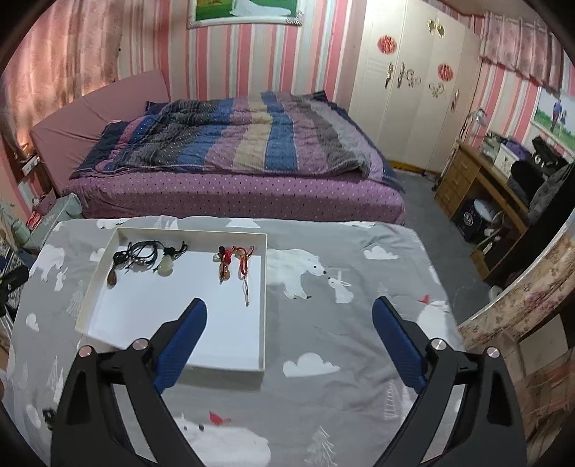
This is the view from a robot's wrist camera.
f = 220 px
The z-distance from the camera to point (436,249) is 152.4 centimetres.
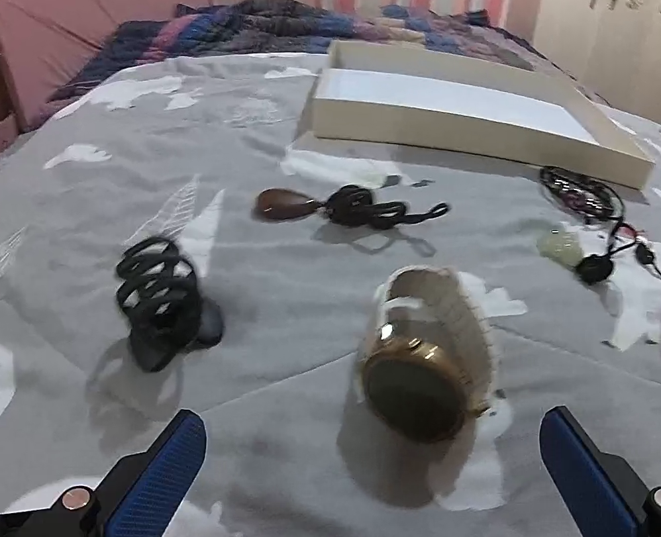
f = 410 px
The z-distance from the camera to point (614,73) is 199.7 centimetres.
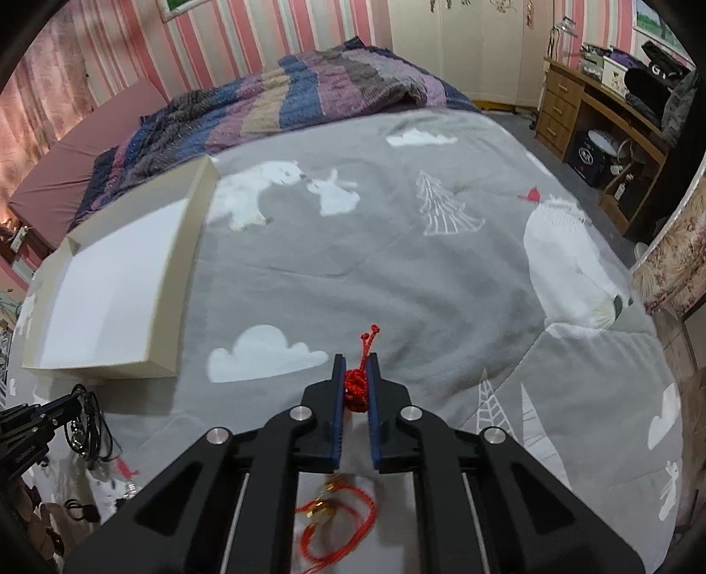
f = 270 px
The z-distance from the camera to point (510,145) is 25.2 centimetres.
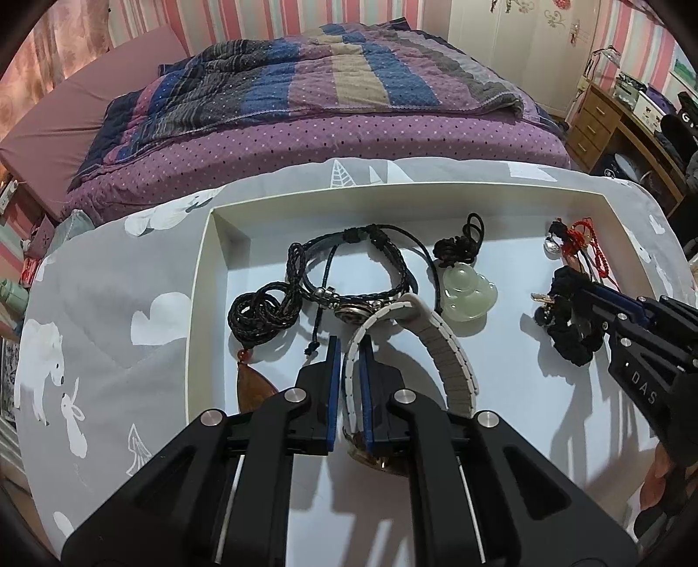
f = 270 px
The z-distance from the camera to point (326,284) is 15.4 centimetres.
